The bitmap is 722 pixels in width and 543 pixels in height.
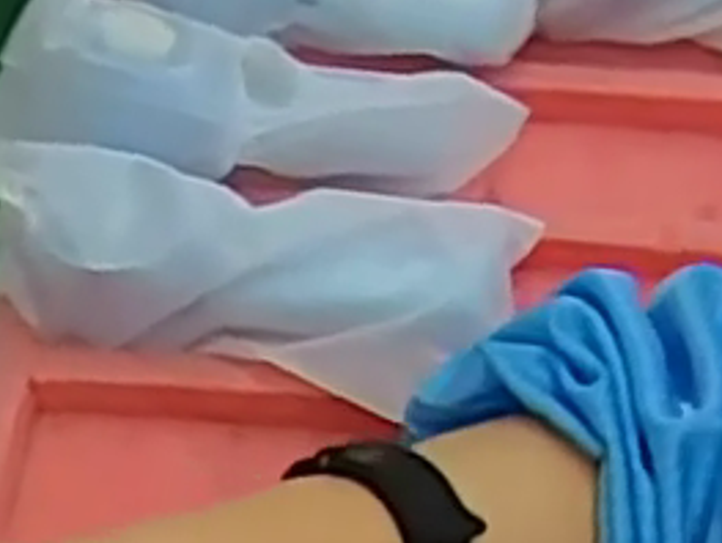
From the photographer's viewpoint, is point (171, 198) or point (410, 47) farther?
point (410, 47)

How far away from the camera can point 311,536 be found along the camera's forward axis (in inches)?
14.94

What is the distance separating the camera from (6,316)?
1.814 feet

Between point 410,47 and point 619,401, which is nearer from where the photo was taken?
point 619,401

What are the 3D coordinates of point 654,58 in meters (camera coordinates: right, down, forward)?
(0.123, -0.089, 0.645)

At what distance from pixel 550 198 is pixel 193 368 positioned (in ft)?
0.517

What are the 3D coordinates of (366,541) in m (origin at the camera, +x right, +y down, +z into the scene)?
(0.001, 0.068, 0.382)

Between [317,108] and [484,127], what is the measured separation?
0.204 feet

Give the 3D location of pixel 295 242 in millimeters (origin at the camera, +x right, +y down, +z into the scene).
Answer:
(-23, -10, 529)

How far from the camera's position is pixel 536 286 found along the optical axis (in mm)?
591

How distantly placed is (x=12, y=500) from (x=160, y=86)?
6.09 inches

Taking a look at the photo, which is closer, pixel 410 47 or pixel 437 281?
pixel 437 281

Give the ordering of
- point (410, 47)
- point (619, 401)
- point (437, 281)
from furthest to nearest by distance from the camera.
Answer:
1. point (410, 47)
2. point (437, 281)
3. point (619, 401)

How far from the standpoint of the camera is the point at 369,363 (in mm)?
521

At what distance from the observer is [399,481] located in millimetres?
406

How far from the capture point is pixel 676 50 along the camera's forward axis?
0.650 m

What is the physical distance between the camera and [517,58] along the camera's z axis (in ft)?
2.072

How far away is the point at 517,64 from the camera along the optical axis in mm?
632

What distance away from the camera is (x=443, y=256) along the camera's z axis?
52.8 cm

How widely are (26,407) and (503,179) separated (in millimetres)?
204

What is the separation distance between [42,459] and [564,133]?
253mm

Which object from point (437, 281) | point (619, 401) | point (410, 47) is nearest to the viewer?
point (619, 401)

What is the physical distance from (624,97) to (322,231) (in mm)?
170
